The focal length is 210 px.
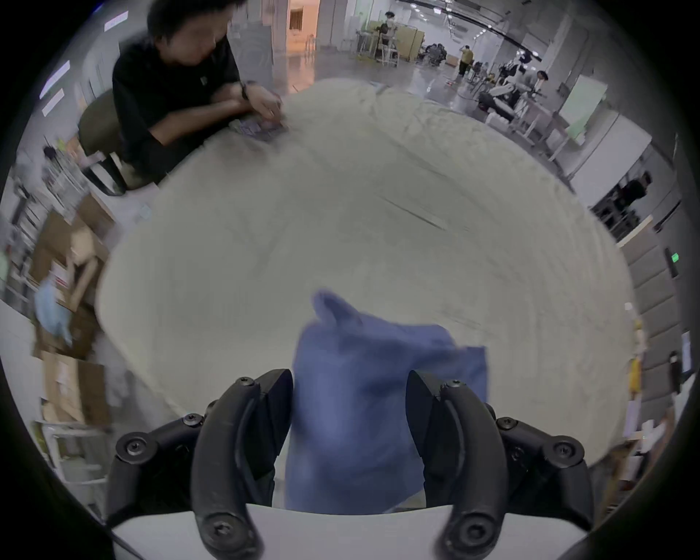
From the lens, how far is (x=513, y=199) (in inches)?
14.78

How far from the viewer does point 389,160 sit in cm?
36.4

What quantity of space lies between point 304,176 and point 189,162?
28.8cm

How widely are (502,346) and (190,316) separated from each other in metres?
0.417

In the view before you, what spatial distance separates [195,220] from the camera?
0.848 ft

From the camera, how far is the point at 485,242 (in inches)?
12.00

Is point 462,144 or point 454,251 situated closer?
point 454,251

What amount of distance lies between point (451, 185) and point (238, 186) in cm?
39.5

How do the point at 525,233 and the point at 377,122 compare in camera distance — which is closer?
the point at 525,233

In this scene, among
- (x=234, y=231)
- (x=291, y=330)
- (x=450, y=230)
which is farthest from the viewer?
(x=450, y=230)

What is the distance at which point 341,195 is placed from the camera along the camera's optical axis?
0.312 meters

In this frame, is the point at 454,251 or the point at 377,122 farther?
the point at 377,122

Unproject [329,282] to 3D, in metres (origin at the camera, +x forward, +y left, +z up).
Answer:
(0.250, 0.026, -0.001)

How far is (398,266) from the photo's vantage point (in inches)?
10.61

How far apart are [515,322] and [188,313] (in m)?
0.459

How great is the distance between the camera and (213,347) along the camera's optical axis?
19.3cm

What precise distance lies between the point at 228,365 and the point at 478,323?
31.4 cm

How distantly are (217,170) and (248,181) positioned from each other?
92 mm

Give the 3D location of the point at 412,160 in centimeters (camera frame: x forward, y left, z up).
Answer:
(37.2, -13.0, 24.9)

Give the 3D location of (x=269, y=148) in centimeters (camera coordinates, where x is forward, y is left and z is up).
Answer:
(35.2, 16.6, 27.4)

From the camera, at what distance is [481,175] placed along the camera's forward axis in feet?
1.290

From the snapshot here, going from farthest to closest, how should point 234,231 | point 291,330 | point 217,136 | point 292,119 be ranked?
point 292,119 > point 217,136 > point 234,231 > point 291,330

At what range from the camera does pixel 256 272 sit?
235 millimetres
